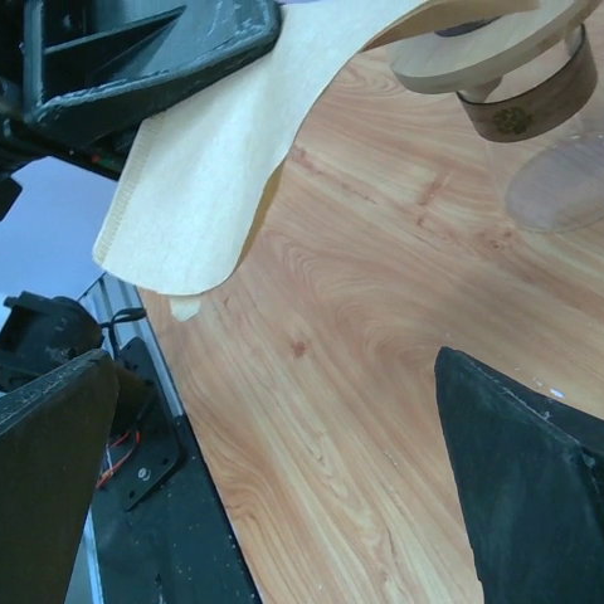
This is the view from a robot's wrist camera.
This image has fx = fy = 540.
In the gripper's forward direction, the gap from the tips to the tan paper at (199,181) measures 4 centimeters.
To line up with the tan paper, the gripper must shift left.
